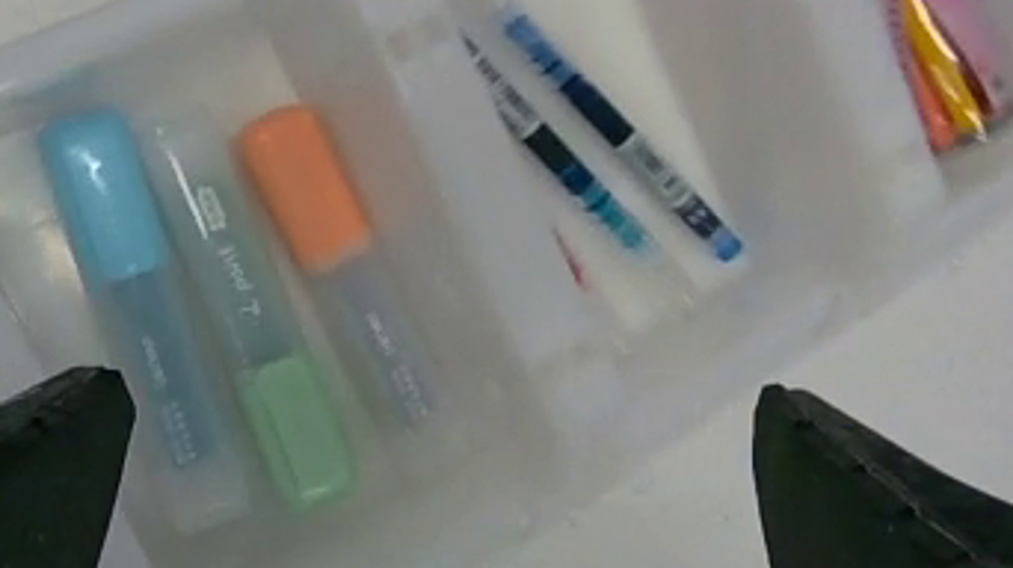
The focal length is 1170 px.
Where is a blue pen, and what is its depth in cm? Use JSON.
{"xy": [667, 187], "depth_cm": 38.6}
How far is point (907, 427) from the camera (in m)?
0.44
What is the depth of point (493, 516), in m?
0.33
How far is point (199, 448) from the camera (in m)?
0.33
